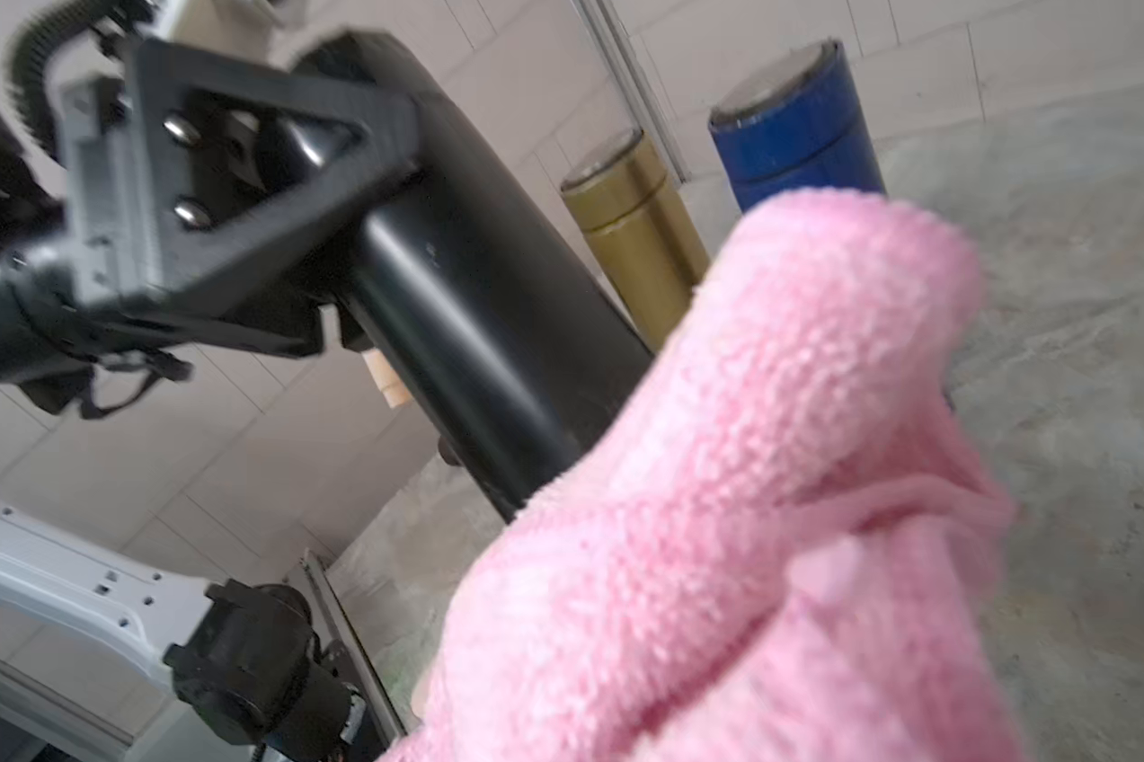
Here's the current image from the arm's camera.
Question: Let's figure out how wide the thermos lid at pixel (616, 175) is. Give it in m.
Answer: About 0.061 m

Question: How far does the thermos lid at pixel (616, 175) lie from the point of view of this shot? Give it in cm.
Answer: About 36.8 cm

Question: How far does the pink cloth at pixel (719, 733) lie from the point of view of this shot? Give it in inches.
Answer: About 2.2 in

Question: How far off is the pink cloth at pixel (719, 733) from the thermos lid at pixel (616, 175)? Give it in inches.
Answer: About 14.0 in

